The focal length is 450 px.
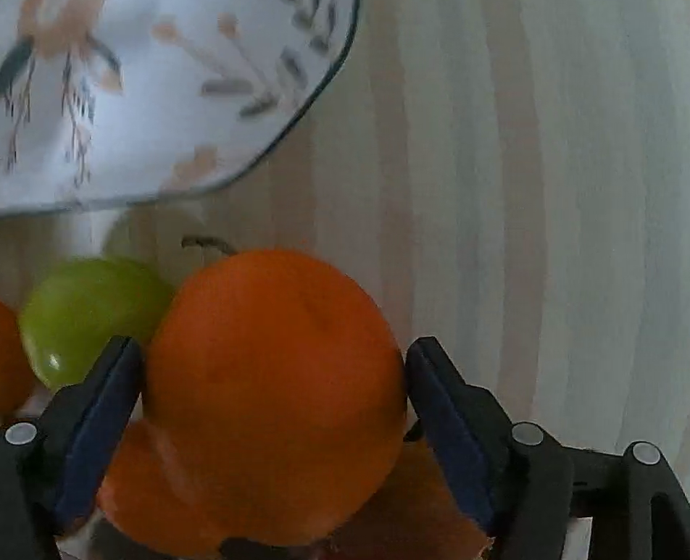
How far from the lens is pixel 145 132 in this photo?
0.478 ft

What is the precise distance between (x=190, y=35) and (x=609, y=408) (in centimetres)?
20.9

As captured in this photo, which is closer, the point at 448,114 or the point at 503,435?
the point at 503,435

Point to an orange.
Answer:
[275,379]

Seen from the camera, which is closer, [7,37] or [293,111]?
[293,111]

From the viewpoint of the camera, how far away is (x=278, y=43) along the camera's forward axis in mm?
131

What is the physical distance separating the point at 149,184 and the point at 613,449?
200 millimetres

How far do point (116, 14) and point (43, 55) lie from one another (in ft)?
0.15

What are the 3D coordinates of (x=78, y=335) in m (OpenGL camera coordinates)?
(-0.089, -0.021, -0.132)

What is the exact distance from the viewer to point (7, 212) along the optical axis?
0.14 meters

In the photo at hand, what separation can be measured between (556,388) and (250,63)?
15.6 centimetres

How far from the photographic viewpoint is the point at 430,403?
0.10 meters

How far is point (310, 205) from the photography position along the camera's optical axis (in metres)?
0.15

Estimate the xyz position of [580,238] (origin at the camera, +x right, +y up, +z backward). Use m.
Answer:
(0.081, 0.012, -0.137)

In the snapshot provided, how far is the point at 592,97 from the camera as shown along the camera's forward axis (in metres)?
0.13

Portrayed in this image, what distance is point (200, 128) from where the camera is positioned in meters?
0.14

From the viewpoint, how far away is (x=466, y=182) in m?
0.14

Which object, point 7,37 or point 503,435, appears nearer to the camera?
point 503,435
